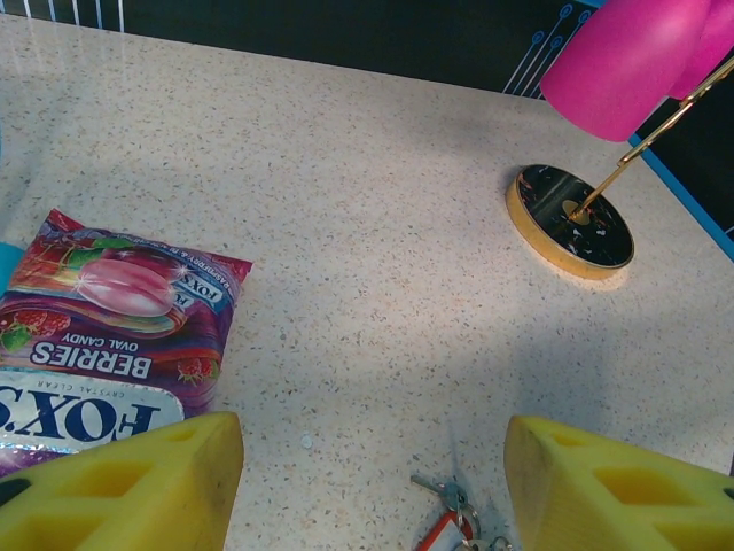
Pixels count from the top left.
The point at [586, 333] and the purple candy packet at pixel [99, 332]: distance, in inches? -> I'd say 15.5 inches.
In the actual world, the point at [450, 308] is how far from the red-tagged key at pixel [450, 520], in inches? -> My estimate is 6.4 inches.
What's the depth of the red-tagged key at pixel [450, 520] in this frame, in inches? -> I'd estimate 10.7 inches.
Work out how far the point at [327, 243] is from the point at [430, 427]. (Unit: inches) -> It comes to 6.4 inches.
